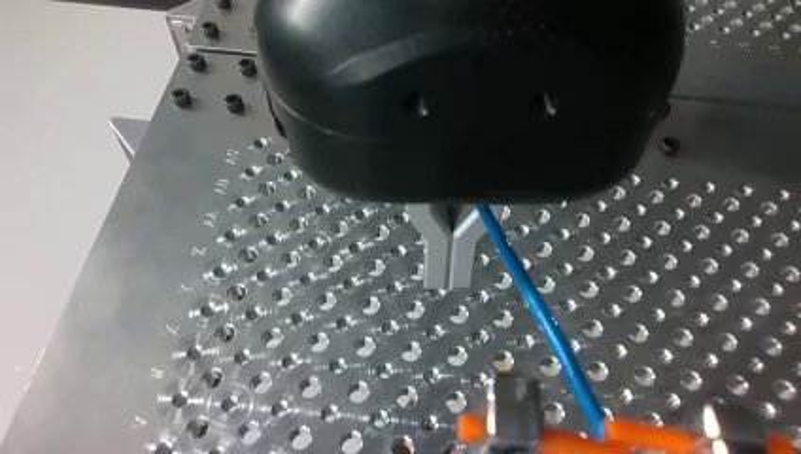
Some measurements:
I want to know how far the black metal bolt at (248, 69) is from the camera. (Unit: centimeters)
Looking through the camera, the black metal bolt at (248, 69) is about 33.5 cm away.
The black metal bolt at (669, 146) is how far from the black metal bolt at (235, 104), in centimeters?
The real-world distance between the black metal bolt at (235, 104) and the black metal bolt at (669, 146) is approximately 24.1 cm.
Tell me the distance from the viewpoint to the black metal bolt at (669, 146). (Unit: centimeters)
The camera depth at the black metal bolt at (669, 146) is 32.0 cm.
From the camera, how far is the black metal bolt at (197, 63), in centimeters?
The black metal bolt at (197, 63) sits 33.5 cm from the camera.
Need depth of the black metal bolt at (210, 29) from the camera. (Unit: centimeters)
The camera sees the black metal bolt at (210, 29) at a depth of 35.4 cm.
